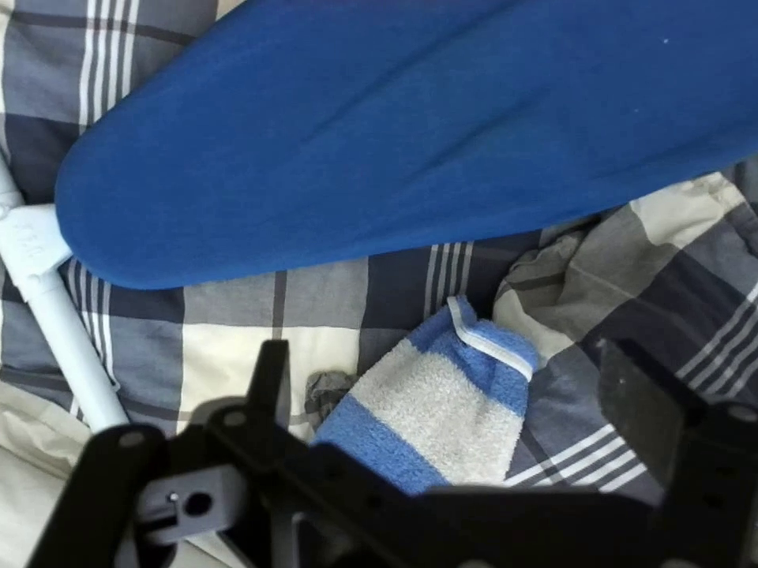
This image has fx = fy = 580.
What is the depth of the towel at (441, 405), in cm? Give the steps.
Actual span: about 12.3 cm
Edges: (377, 362), (513, 453)
Span in pixels = sqrt((513 - 377)^2 + (453 - 362)^2) = 164 px
Distance from the camera = focal length * actual span / span in pixels = 580 * 12.3 / 164 = 43.5 cm
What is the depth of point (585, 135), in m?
0.465
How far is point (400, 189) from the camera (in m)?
0.441
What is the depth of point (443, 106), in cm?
44.9
